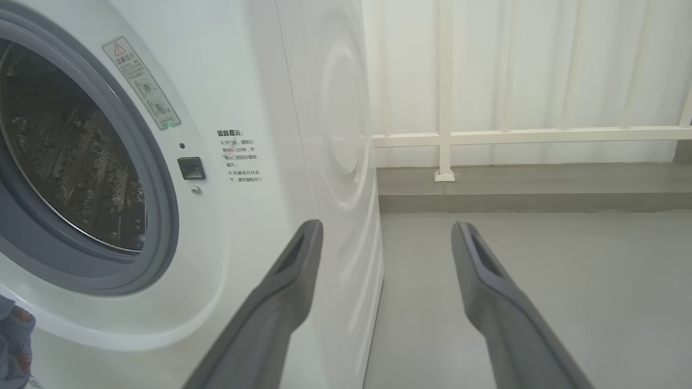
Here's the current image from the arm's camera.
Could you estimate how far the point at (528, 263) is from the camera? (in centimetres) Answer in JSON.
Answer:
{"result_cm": 83.8}
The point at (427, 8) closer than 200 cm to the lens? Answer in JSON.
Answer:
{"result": true}
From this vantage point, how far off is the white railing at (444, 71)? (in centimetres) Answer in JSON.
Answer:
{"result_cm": 107.5}
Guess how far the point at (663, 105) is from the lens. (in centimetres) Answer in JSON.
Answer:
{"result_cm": 99.9}
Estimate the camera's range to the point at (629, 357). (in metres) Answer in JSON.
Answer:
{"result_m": 0.552}
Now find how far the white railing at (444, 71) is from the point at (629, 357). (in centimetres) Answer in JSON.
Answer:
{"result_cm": 91.8}
